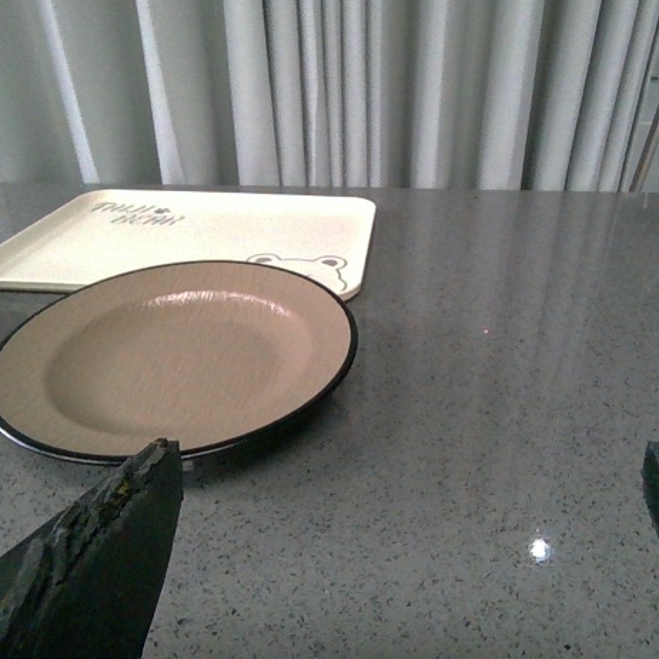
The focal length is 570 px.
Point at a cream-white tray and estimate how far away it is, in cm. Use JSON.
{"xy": [170, 238], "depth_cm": 62.1}
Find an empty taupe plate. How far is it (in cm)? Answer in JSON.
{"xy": [170, 354], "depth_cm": 39.0}
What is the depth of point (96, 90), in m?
0.74
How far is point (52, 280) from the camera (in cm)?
53.2
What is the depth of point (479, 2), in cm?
69.2
